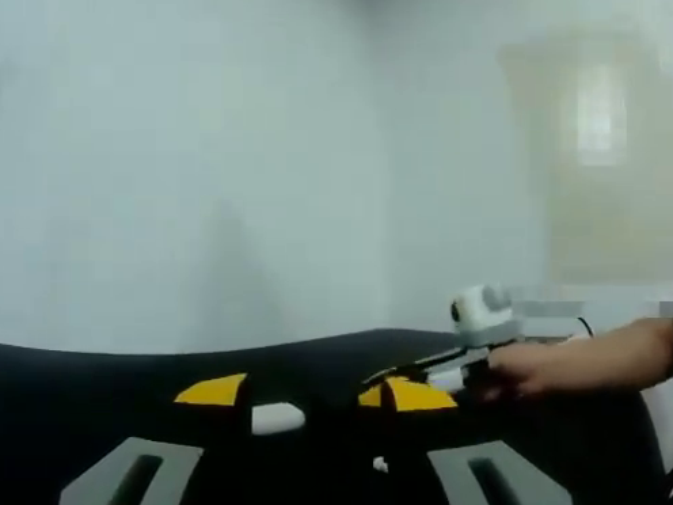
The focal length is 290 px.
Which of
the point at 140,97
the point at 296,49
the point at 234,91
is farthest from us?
the point at 296,49

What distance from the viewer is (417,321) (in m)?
0.896

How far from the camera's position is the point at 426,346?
0.612 metres

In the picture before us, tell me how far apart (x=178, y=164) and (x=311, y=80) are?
497mm

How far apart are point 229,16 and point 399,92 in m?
0.663

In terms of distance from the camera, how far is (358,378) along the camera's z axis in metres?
0.406

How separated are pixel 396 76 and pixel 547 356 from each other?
1074 mm

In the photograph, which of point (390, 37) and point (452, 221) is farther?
point (390, 37)

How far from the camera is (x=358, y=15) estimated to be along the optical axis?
972 mm

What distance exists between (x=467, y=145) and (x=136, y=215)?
2.953 ft

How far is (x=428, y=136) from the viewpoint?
34.76 inches

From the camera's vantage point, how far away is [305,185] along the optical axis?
0.727 metres

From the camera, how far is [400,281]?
0.944 metres

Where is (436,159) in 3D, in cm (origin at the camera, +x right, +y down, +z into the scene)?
(32.9, -30.0, 86.6)

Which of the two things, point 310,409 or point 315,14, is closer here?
point 310,409

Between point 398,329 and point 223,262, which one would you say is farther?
point 398,329

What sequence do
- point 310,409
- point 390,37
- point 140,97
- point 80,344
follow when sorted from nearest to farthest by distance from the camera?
point 310,409
point 80,344
point 140,97
point 390,37

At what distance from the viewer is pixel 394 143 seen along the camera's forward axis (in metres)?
0.971

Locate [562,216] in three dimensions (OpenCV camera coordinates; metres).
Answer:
(0.621, -0.094, 0.602)

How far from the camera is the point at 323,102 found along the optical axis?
78.6cm

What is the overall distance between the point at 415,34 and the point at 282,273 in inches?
41.55

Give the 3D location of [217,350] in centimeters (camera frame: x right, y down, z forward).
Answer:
(-24.4, 20.6, 53.7)

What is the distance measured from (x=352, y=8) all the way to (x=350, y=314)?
1272 millimetres
